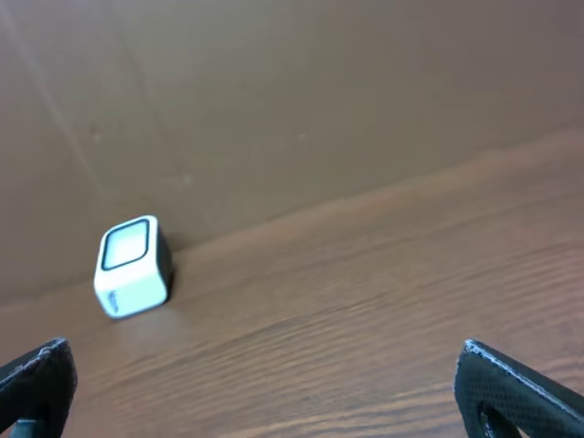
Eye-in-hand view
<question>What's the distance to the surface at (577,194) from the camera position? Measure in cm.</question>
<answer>Somewhere near 45.0 cm.</answer>
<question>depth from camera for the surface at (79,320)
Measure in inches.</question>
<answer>About 21.8 in from the camera.</answer>
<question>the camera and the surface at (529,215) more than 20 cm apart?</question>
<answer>Yes</answer>
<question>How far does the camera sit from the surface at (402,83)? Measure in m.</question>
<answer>The camera is 0.567 m from the surface at (402,83).</answer>
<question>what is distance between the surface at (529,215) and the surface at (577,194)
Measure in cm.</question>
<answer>approx 6.0 cm</answer>
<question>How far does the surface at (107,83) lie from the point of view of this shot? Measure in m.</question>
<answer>It's roughly 0.555 m from the lens.</answer>
